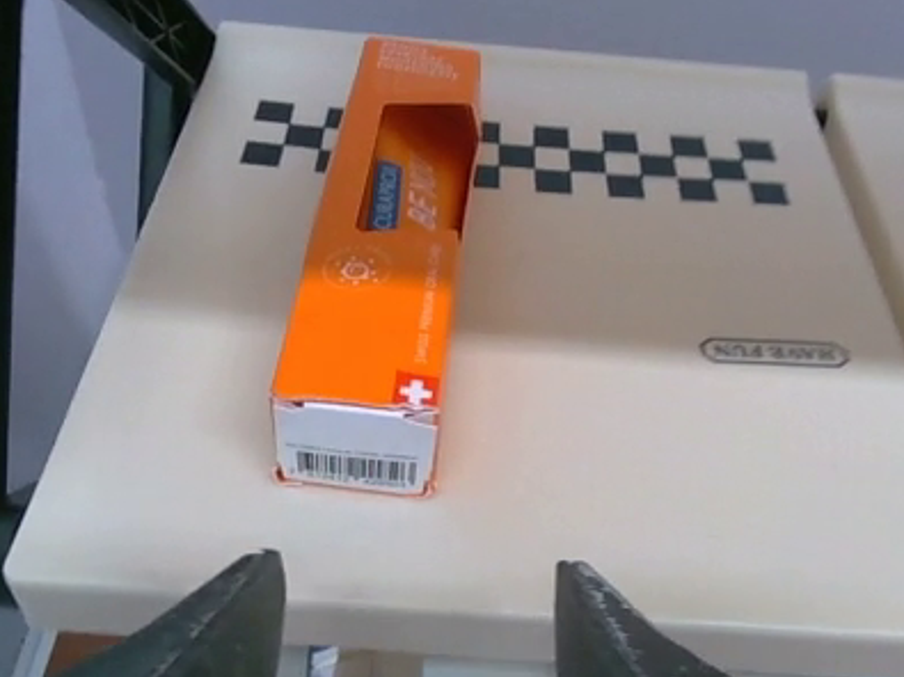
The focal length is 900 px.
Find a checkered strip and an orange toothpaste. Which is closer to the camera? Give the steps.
Checkered strip: pixel (635, 163), depth ≈ 30.8 cm
Orange toothpaste: pixel (378, 266), depth ≈ 21.5 cm
Compare the depths: 21.5 < 30.8
Closer: orange toothpaste
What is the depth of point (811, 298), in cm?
27.0
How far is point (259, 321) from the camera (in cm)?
24.8
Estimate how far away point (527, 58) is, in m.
0.342
